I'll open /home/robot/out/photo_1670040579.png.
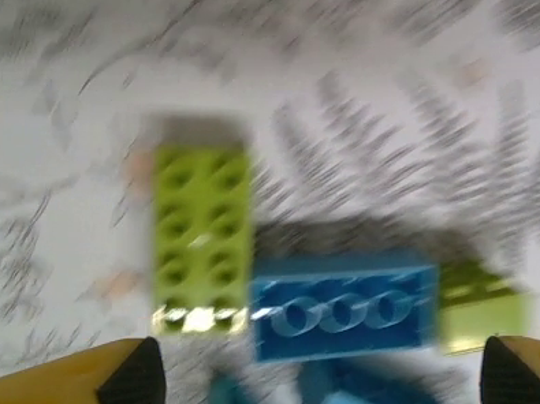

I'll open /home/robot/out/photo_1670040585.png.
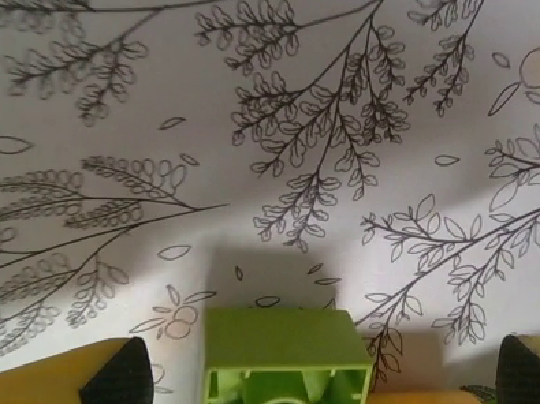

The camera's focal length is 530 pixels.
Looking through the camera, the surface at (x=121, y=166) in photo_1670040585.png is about 0.105 metres away.
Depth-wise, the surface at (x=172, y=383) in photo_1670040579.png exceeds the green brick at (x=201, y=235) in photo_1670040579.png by 0.034 metres.
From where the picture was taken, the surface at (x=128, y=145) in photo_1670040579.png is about 0.188 metres away.
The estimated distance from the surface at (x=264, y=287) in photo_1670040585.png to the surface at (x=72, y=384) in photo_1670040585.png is 0.050 metres.
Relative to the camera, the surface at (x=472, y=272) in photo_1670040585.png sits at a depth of 0.125 metres.
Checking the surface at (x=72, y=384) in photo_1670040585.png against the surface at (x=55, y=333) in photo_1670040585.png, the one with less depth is the surface at (x=72, y=384) in photo_1670040585.png.
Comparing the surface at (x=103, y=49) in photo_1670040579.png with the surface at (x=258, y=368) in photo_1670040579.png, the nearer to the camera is the surface at (x=103, y=49) in photo_1670040579.png.
